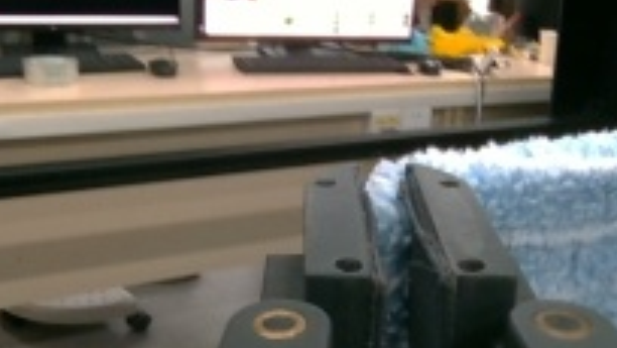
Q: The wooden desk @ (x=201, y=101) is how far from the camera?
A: Roughly 1304 millimetres
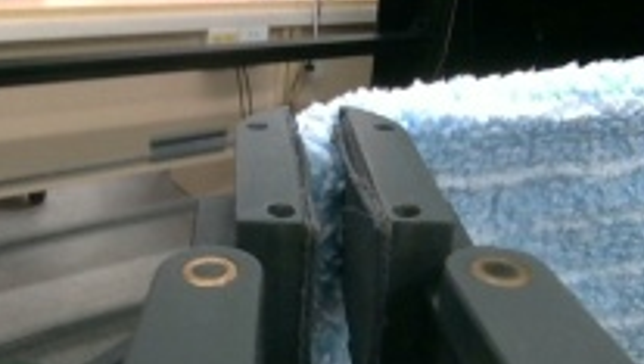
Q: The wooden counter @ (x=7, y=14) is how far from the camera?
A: Roughly 1231 millimetres
